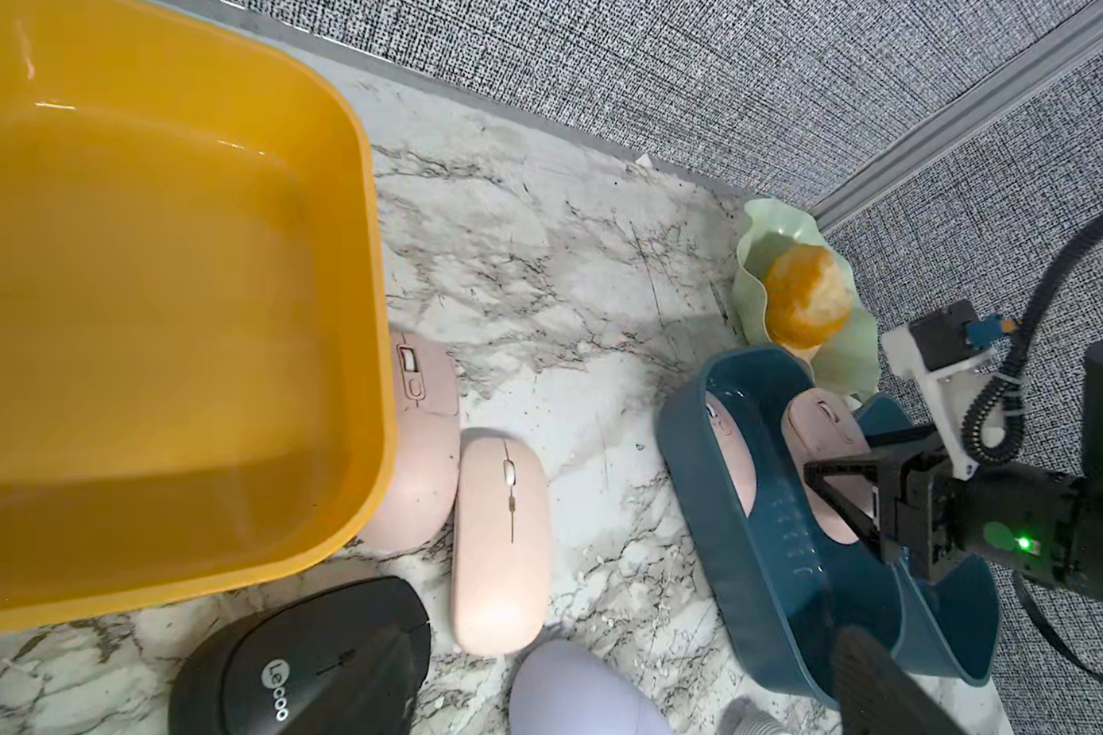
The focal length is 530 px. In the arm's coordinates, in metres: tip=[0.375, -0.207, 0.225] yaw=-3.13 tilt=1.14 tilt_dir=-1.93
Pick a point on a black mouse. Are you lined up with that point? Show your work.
Black mouse: at (259, 669)
Spot straight below the gripper: (325, 682)
Error right in the image ≈ -0.030 m
Error up in the image ≈ 0.003 m
Image right, in the arm's axes = (cos(yaw), sin(yaw)) = (cos(-3.13), sin(-3.13)) = (-1.000, -0.012)
Image up, in the arm's axes = (-sin(yaw), cos(yaw)) = (0.012, -1.000)
Move = error right * image right + error up * image up = -0.030 * (-1.000, -0.012) + 0.003 * (0.012, -1.000) = (0.030, -0.003) m
New position = tip + move = (0.375, -0.207) + (0.030, -0.003) = (0.405, -0.210) m
Length of the move = sqrt(0.030^2 + (-0.003)^2) = 0.030 m
Lined up (within 0.02 m)? 0.030 >= 0.02, so no
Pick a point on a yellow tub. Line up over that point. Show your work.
Yellow tub: at (116, 414)
Spot straight below the gripper: (325, 682)
Error right in the image ≈ -0.106 m
Error up in the image ≈ 0.091 m
Image right, in the arm's axes = (cos(yaw), sin(yaw)) = (cos(-3.13), sin(-3.13)) = (-1.000, -0.012)
Image up, in the arm's axes = (-sin(yaw), cos(yaw)) = (0.012, -1.000)
Move = error right * image right + error up * image up = -0.106 * (-1.000, -0.012) + 0.091 * (0.012, -1.000) = (0.107, -0.090) m
New position = tip + move = (0.375, -0.207) + (0.107, -0.090) = (0.482, -0.297) m
Length of the move = sqrt(0.107^2 + (-0.090)^2) = 0.140 m
Lined up before moving (within 0.02 m)? 0.140 >= 0.02, so no
